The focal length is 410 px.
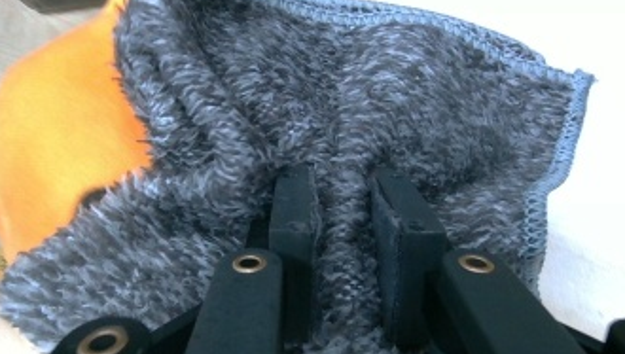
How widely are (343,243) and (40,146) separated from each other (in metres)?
0.092

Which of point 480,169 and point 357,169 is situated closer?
point 357,169

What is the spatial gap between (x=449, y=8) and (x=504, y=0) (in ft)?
0.096

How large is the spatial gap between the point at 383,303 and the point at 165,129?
5.9 cm

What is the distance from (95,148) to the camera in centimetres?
11.6

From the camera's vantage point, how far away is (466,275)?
68mm

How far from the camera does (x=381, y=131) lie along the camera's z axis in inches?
4.17

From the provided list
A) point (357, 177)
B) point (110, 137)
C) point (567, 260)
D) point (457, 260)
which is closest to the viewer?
point (457, 260)

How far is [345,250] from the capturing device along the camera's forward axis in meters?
0.087

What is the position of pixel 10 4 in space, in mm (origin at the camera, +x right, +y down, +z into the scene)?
(-266, -152, 352)

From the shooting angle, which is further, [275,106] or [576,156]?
[576,156]

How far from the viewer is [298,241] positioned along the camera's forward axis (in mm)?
75

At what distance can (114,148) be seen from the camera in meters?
0.116

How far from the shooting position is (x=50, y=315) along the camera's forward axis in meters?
0.084

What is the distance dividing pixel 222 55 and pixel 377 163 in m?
0.048

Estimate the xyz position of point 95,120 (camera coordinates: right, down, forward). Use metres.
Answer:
(-0.065, -0.017, 0.121)

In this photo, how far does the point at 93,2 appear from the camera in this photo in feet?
1.063

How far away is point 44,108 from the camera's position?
12.3 cm

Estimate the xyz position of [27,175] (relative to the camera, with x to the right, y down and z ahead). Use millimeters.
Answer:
(-79, -1, 112)

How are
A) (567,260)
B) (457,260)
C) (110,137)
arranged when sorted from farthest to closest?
1. (567,260)
2. (110,137)
3. (457,260)

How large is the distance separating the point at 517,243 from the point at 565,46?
0.148m

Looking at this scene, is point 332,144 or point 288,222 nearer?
point 288,222
